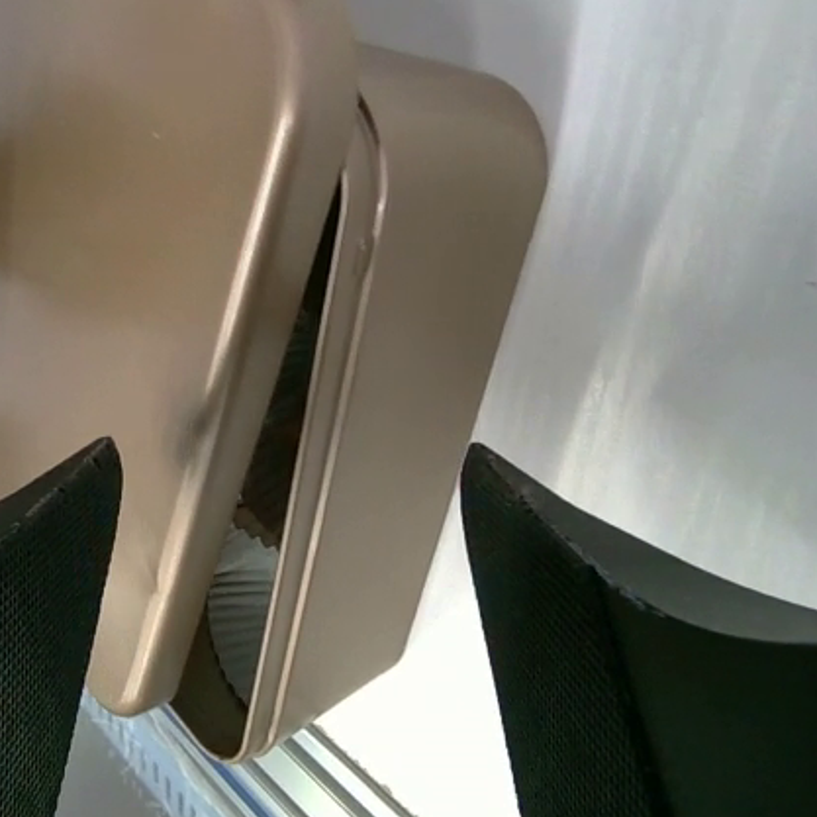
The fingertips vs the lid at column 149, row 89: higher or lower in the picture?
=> lower
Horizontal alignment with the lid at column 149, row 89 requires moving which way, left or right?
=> left
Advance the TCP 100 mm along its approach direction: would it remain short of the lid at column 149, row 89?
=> no
